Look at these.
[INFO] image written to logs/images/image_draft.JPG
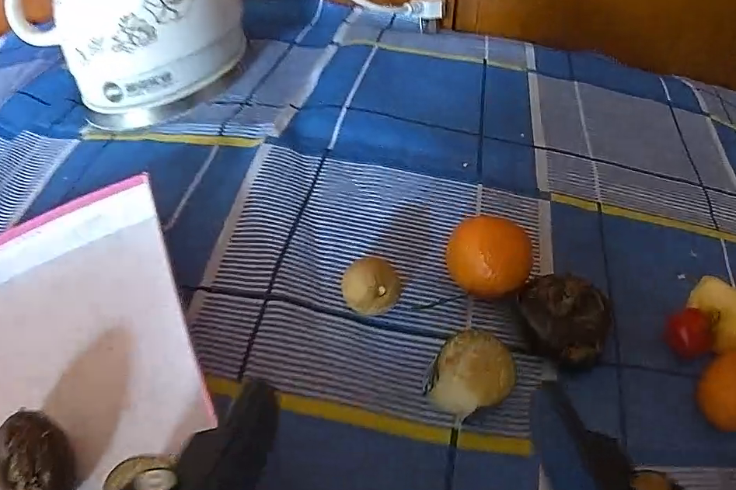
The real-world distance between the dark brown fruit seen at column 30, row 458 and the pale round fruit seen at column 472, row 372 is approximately 18.4 cm.
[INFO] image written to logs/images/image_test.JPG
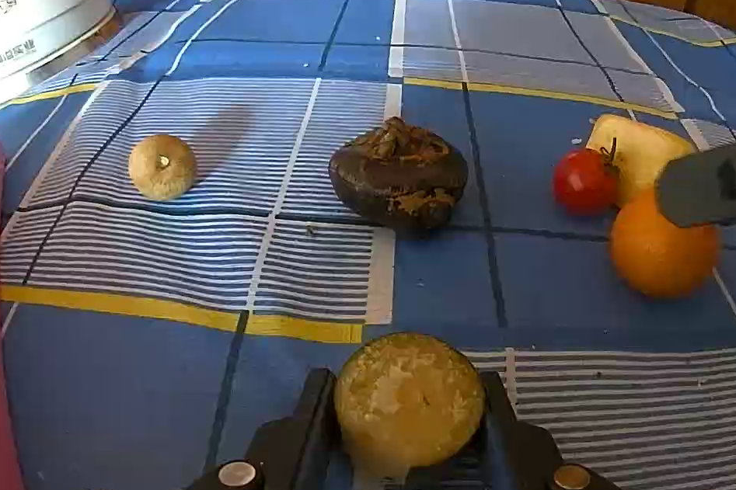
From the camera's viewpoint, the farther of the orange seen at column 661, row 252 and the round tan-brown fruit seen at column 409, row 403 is the orange.
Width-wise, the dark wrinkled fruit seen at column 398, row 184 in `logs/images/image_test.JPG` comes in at 4.5 cm.
